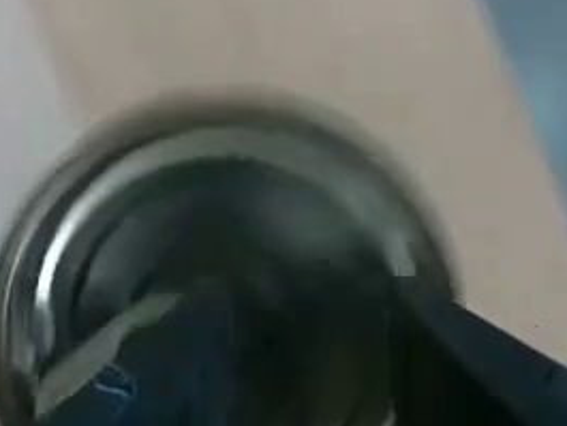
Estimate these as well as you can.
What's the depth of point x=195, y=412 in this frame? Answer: 0.071 metres
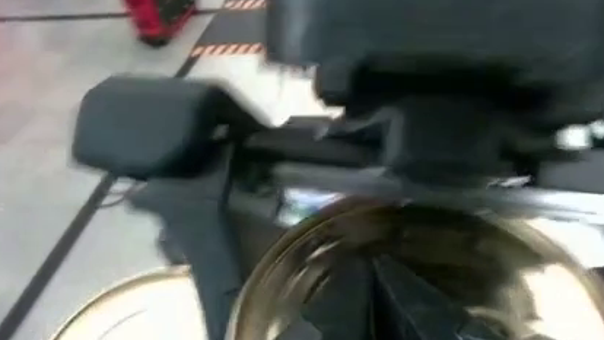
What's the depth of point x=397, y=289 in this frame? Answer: 0.084 metres
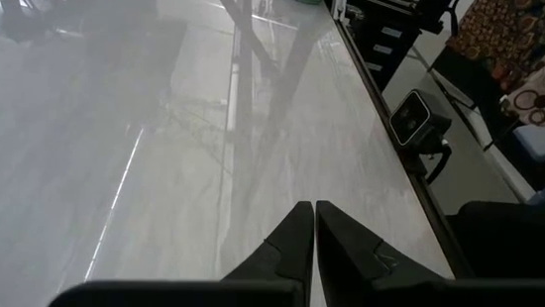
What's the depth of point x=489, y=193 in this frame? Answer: 1.765 metres
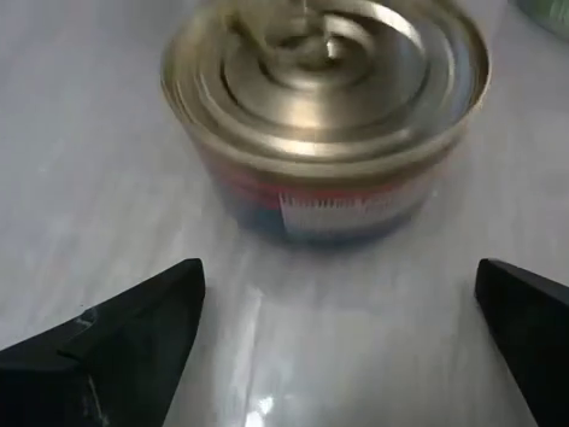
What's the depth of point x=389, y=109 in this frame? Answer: 0.094 metres
